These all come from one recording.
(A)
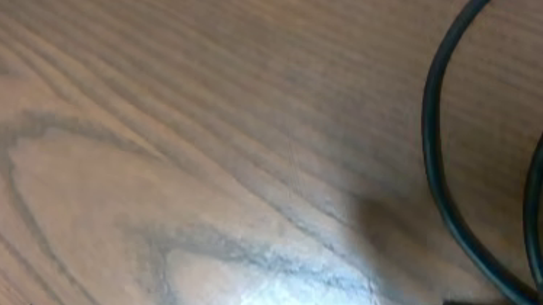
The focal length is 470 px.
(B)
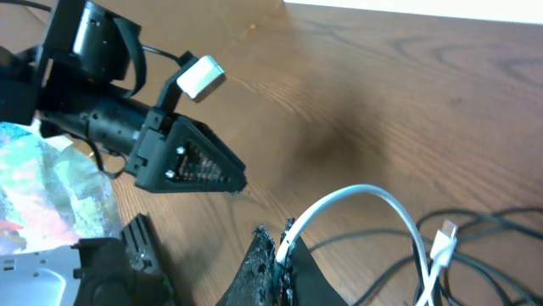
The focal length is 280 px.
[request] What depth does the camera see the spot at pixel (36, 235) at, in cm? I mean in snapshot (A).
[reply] approx. 23.3cm
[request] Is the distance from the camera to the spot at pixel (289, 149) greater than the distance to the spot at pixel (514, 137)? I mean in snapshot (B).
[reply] yes
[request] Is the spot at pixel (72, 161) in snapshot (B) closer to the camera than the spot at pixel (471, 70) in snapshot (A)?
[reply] no
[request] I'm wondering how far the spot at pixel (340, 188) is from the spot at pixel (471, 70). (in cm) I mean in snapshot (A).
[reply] approx. 6.2cm
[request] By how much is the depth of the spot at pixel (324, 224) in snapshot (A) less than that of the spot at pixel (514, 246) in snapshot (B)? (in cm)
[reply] 12.4cm
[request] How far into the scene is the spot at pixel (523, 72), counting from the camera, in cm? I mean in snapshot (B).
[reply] approx. 40.9cm
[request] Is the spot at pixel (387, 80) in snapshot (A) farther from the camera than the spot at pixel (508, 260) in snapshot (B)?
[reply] no
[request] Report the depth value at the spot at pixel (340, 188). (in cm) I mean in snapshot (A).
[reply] approx. 17.7cm
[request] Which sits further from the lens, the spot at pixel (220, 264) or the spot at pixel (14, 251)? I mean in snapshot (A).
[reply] the spot at pixel (14, 251)
